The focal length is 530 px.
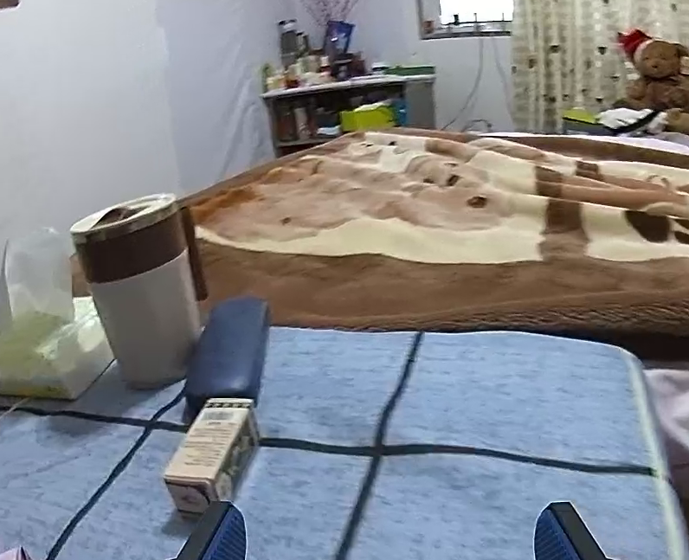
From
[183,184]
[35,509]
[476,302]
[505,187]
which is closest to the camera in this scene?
[35,509]

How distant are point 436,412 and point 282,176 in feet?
3.160

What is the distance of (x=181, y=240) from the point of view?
0.387 m

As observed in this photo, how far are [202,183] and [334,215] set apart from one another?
4.426 feet

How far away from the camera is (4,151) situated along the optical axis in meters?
1.251

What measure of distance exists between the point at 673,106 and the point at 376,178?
172.6 centimetres

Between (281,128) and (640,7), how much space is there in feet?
5.972

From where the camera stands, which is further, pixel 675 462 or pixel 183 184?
pixel 183 184

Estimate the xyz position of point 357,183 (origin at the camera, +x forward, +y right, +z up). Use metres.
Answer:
(1.110, 0.024, 0.203)

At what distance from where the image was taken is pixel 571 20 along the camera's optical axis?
2.130m

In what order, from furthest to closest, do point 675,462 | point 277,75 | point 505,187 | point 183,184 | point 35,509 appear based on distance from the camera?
point 277,75, point 183,184, point 505,187, point 675,462, point 35,509

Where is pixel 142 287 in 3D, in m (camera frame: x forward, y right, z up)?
(0.365, -0.145, -0.001)

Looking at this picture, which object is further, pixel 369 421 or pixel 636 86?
pixel 636 86

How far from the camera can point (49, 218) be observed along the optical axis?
1422 millimetres

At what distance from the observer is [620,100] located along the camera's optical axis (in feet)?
7.107

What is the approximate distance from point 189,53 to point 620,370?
6.772 ft

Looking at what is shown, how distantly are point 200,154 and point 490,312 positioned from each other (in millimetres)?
1832

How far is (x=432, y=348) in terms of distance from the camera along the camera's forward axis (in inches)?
15.00

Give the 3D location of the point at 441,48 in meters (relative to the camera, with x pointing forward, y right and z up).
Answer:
(2.491, 0.461, 1.186)

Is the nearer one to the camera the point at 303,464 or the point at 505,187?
the point at 303,464

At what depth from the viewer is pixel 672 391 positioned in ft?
1.305

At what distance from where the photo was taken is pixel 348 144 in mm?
1548

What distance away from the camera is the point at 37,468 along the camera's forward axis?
30.9cm
